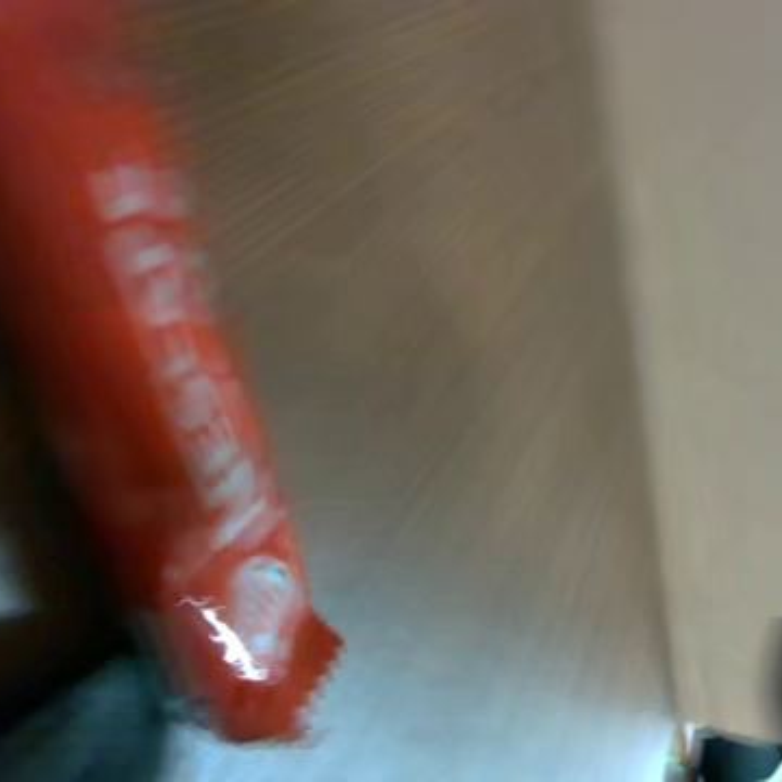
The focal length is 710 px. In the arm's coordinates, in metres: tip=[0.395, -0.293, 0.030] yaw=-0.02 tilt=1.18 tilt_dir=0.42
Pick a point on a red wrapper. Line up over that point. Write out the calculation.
Red wrapper: pixel (11, 87)
Where the gripper would land: (262, 607)
Gap right in the image: about -0.041 m
Gap up in the image: about 0.065 m
Image right, in the arm's axes = (cos(yaw), sin(yaw)) = (cos(-0.02), sin(-0.02)) = (1.000, -0.020)
Image up, in the arm's axes = (-sin(yaw), cos(yaw)) = (0.020, 1.000)
Move = gap right * image right + gap up * image up = -0.041 * (1.000, -0.020) + 0.065 * (0.020, 1.000) = (-0.040, 0.066) m
Target = tip + move = (0.395, -0.293) + (-0.040, 0.066) = (0.355, -0.227) m
Distance to move = sqrt((-0.040)^2 + 0.066^2) = 0.077 m
Lined up before moving (within 0.02 m)? 0.077 >= 0.02, so no
